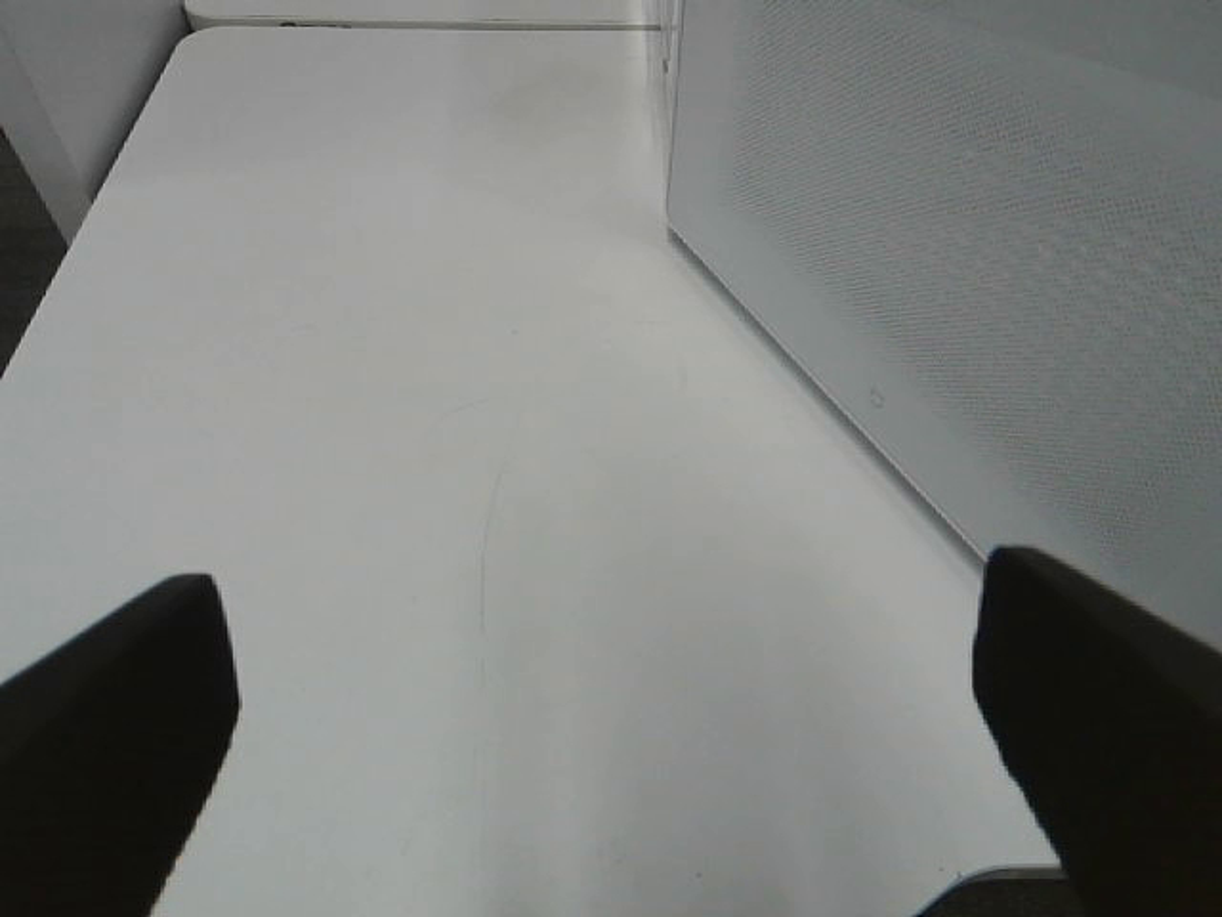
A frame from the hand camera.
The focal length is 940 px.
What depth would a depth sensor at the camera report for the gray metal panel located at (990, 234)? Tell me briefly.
33.9 cm or so.
